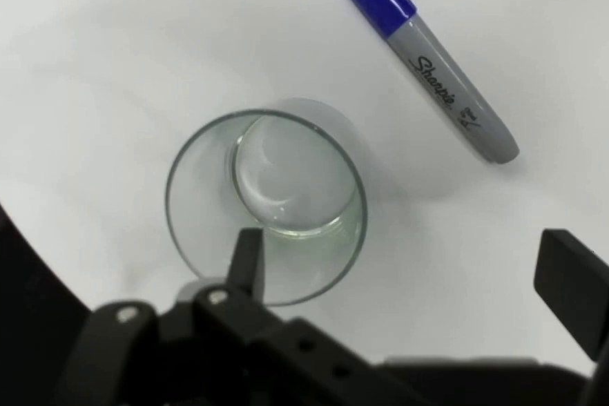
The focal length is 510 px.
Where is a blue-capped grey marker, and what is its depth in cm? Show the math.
Pixel: (423, 54)
Edges: (405, 64), (437, 38)
Size in the image = √((437 − 405)² + (64 − 38)²) = 41 px
Actual size ≈ 1.9 cm
Depth = focal length × actual size / size in the image = 510 × 1.9 / 41 = 23.6 cm
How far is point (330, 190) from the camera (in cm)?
28.3
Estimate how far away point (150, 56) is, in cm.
27.8
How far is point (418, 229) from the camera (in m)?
0.282
